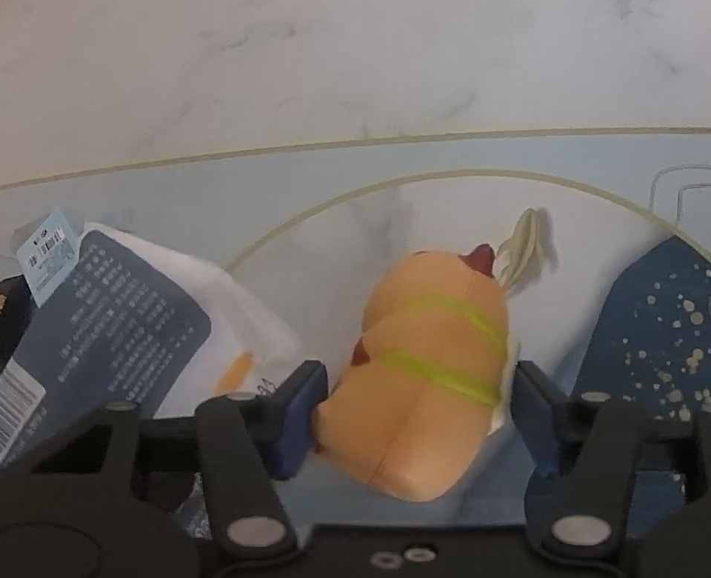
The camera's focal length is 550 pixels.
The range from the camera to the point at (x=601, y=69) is 22.9 centimetres.
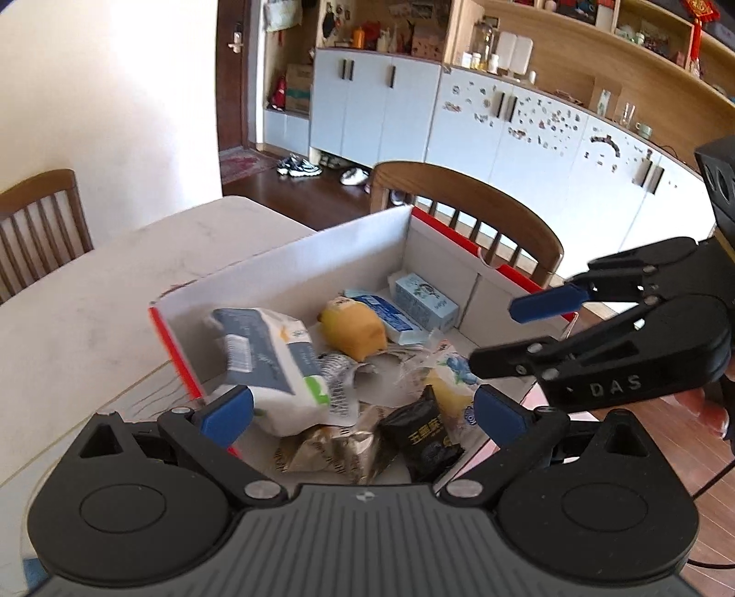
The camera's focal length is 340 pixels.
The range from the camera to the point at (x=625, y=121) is 119.3 centimetres.
